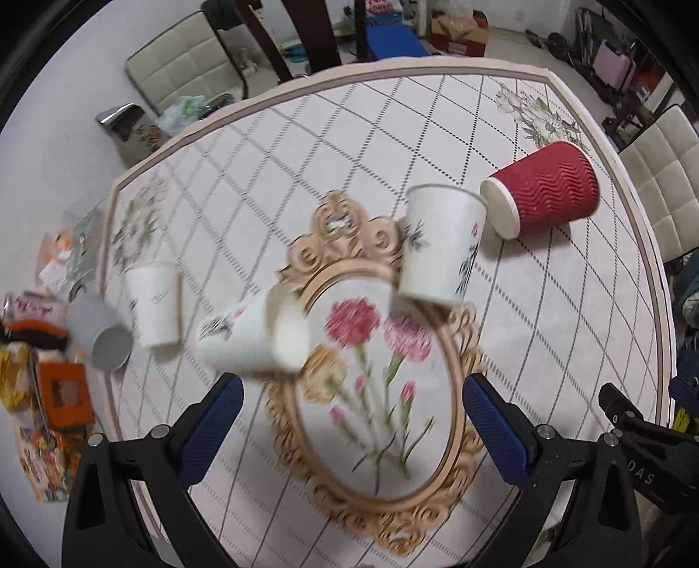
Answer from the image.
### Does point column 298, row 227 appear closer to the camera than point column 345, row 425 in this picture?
no

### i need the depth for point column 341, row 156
280 mm

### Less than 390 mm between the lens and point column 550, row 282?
yes

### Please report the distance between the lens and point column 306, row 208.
275 mm

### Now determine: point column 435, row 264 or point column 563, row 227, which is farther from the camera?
point column 563, row 227

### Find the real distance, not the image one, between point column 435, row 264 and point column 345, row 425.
166 mm

